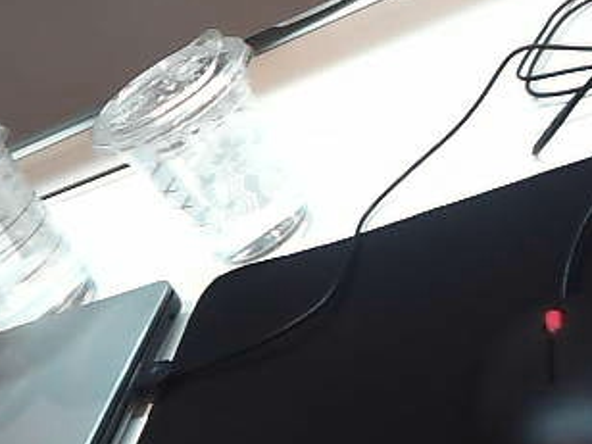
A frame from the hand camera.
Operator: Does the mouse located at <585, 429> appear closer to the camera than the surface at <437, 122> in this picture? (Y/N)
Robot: Y
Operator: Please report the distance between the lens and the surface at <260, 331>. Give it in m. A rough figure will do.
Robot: about 0.43 m
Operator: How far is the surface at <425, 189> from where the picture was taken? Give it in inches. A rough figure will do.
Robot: about 18 in
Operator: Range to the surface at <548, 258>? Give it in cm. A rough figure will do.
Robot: about 36 cm
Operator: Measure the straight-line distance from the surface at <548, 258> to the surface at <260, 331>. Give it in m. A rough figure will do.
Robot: about 0.14 m
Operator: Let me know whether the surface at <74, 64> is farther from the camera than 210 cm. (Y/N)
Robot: N
